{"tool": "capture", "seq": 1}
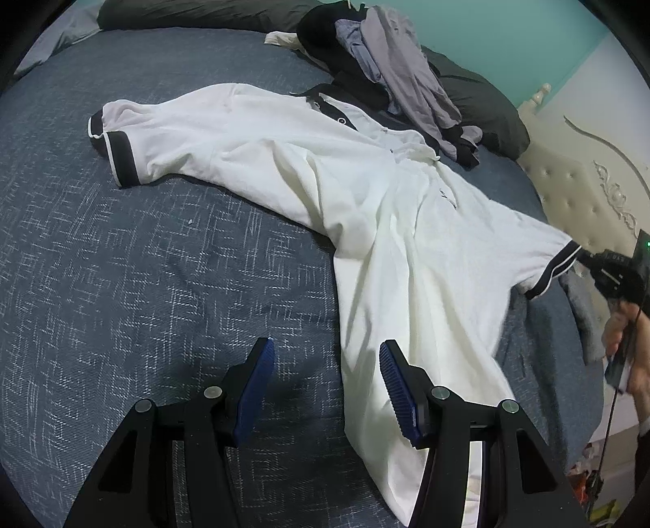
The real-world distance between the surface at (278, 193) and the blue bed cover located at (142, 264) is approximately 11.0 cm.
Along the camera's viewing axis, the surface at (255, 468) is 10.8 cm out.
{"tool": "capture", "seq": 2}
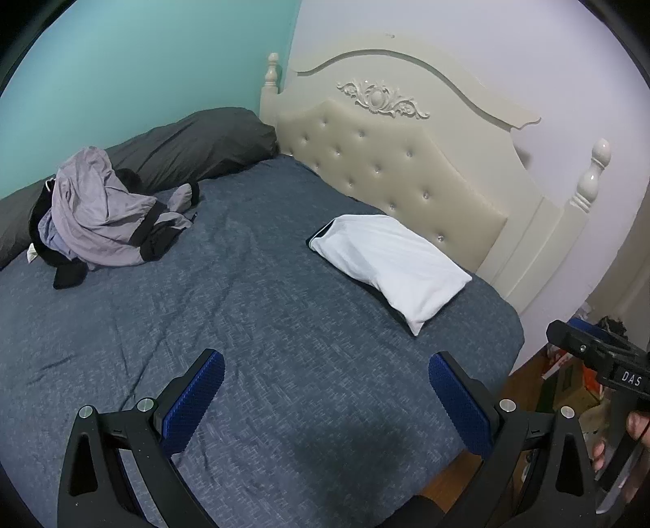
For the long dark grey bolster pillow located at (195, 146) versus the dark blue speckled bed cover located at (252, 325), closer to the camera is the dark blue speckled bed cover.
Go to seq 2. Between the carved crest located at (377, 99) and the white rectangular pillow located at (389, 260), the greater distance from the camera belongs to the carved crest.
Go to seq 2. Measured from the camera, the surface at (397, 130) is 71.8 cm away.
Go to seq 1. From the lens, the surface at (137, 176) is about 13.2 cm away.
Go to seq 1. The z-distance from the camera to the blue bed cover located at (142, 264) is 12.4 cm.
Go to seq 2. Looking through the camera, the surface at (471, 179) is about 61.8 cm away.
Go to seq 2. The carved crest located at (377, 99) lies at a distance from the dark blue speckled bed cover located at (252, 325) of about 83.5 cm.
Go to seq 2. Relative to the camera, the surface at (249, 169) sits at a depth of 102.0 cm.
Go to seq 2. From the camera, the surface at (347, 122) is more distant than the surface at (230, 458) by 54.8 cm.
